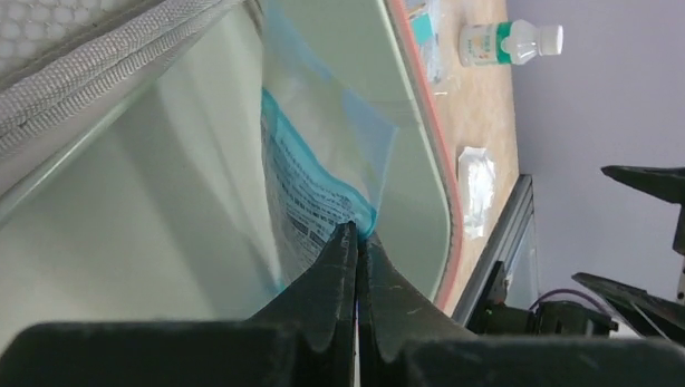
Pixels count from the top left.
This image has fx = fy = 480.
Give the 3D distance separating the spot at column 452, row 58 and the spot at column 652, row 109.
37.8cm

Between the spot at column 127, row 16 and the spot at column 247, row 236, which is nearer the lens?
the spot at column 127, row 16

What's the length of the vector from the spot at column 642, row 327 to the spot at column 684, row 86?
46.2cm

